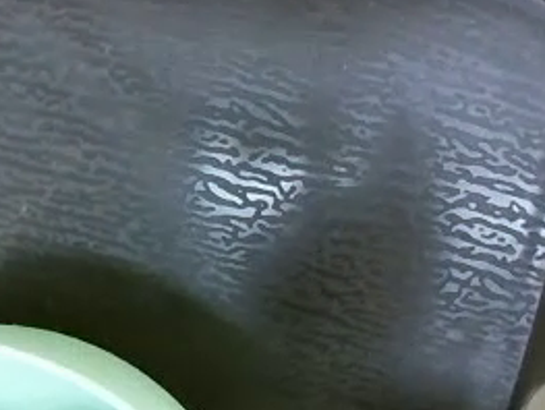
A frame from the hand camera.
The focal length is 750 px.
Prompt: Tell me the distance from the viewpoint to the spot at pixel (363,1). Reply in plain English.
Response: It's 16.0 cm away.

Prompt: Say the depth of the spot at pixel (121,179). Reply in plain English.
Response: Roughly 17.0 cm from the viewpoint.

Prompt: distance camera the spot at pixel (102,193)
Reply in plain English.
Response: Approximately 17.1 cm.

